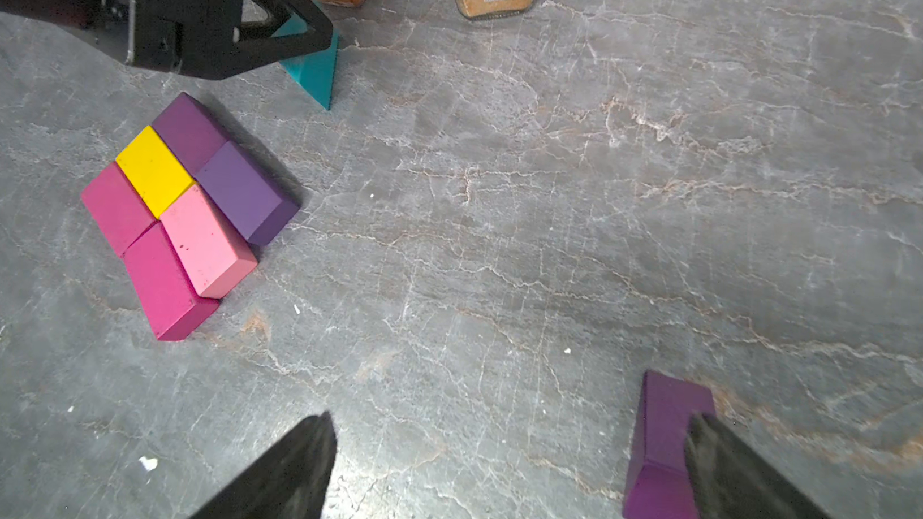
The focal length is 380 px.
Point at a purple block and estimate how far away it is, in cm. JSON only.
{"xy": [258, 208], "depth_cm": 21.8}
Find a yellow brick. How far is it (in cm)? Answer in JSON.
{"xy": [160, 180], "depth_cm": 23.6}
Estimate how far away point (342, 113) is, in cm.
24.5
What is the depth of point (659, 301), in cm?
18.4
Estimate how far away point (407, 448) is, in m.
0.183
